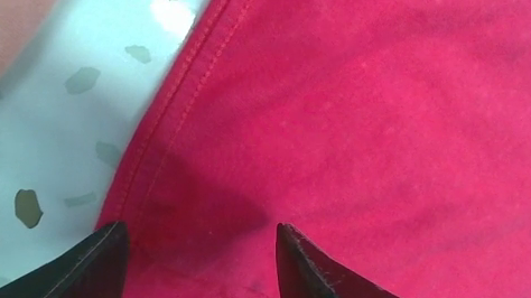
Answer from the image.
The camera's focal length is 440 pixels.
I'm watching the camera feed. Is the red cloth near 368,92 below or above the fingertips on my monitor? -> above
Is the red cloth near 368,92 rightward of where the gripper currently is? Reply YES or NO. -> YES
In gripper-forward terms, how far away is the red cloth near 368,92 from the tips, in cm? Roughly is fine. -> 5 centimeters
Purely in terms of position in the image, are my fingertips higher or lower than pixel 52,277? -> higher
